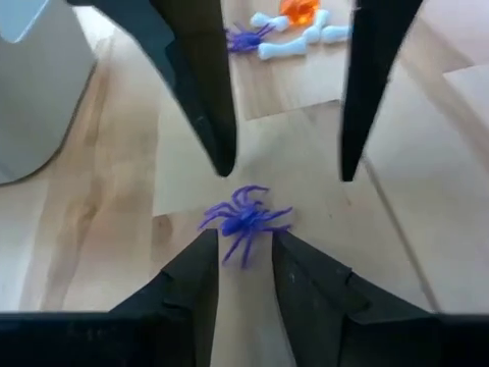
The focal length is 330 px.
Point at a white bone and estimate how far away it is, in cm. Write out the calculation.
Pixel: (271, 50)
Opposite edges: (257, 52), (306, 45)
Span in the image = √((306 − 257)² + (52 − 45)²) = 49 px
Actual span ≈ 2.6 cm
Depth = focal length × actual span / span in the image = 330 × 2.6 / 49 = 17.5 cm
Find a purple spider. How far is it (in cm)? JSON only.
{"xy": [247, 217], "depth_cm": 12.1}
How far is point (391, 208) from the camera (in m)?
0.110
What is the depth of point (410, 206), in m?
0.109
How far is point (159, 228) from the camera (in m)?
0.130
